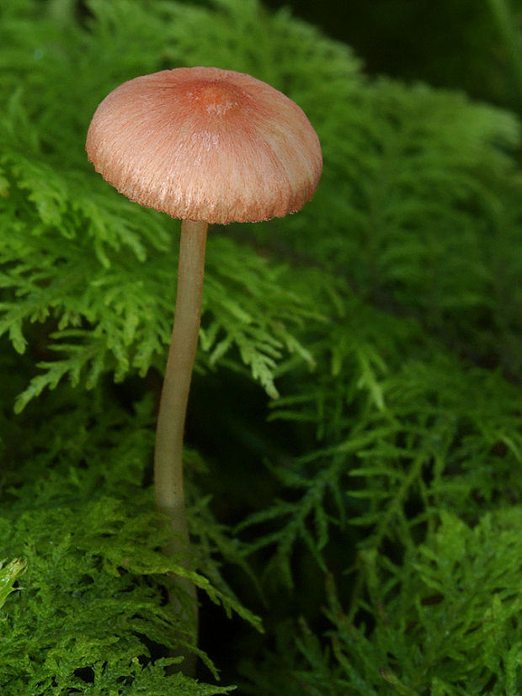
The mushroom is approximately 0.02 metres in width.
